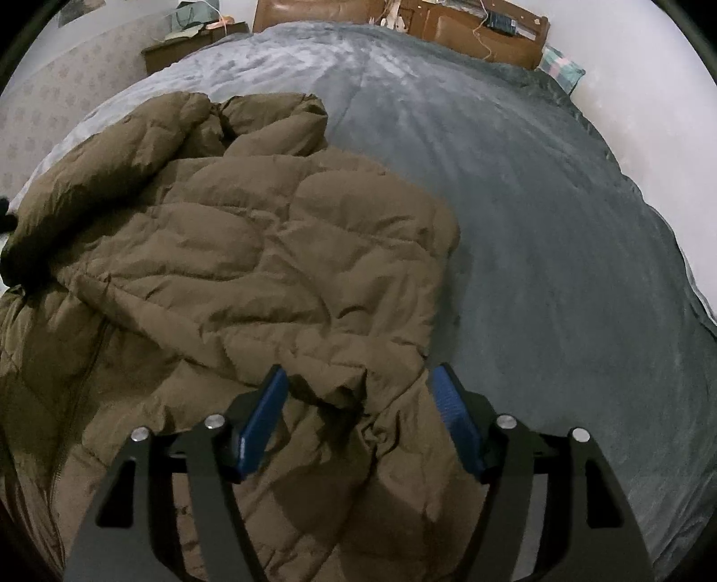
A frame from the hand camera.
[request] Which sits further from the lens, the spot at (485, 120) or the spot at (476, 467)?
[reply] the spot at (485, 120)
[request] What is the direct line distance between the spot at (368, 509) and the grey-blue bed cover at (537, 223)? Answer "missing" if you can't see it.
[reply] around 369 mm
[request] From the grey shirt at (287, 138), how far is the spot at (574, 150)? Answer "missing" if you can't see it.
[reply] missing
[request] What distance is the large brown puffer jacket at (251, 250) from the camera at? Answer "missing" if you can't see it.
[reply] around 171 mm
